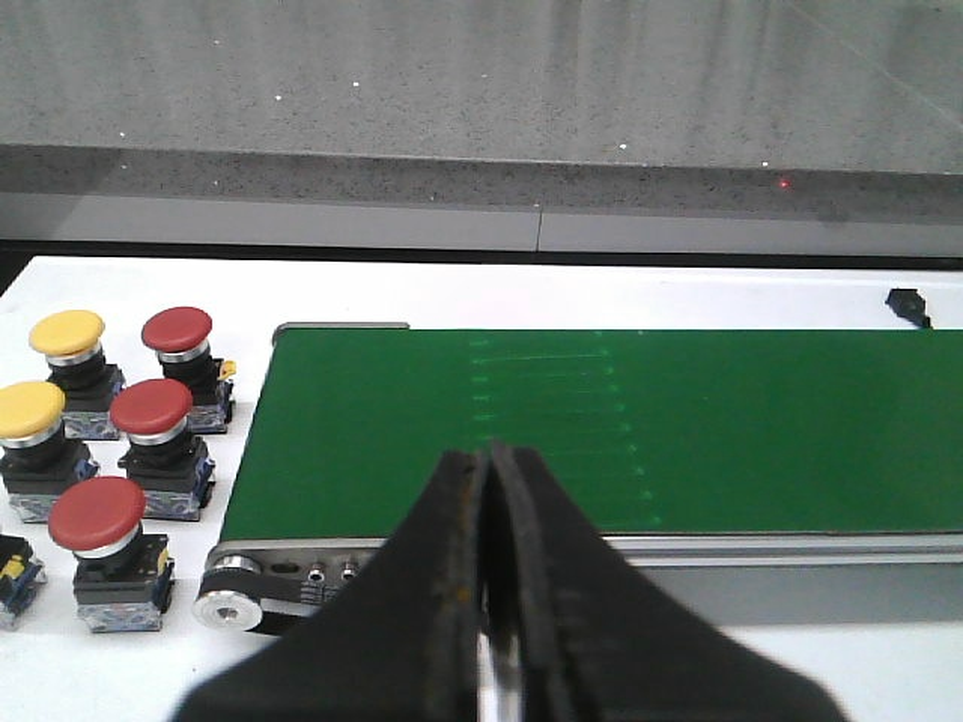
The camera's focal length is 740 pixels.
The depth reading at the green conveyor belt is 37.8 centimetres.
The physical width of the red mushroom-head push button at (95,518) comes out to 3.7 centimetres.
